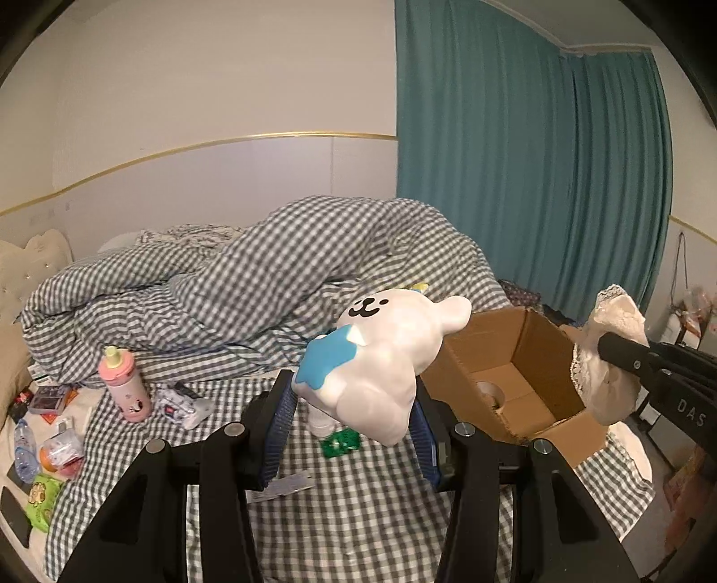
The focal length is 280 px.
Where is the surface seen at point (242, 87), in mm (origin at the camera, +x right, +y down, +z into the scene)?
(-500, -1039, 925)

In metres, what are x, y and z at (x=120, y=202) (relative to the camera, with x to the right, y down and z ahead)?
(-1.193, -0.552, 1.003)

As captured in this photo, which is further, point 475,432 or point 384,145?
point 384,145

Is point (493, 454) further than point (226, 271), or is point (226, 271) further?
point (226, 271)

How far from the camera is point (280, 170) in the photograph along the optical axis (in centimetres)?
116.4

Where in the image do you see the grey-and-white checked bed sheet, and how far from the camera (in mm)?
(358, 515), 303 mm

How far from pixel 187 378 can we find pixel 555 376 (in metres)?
0.75

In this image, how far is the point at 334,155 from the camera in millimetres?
1187

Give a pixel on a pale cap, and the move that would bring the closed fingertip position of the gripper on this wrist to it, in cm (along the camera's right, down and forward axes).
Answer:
[114,358], offset (-43.1, 6.0, 23.6)

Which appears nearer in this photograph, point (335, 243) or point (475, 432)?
point (475, 432)

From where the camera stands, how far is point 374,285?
0.56 metres

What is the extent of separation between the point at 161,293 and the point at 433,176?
4.669 feet

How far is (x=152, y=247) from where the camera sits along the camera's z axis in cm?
56.4

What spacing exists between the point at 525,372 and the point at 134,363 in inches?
31.78

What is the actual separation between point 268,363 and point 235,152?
1.05 meters

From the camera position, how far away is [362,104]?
1084 mm

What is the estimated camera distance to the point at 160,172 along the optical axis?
1.01 metres

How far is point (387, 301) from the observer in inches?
3.93

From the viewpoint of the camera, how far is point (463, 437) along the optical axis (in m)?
0.07
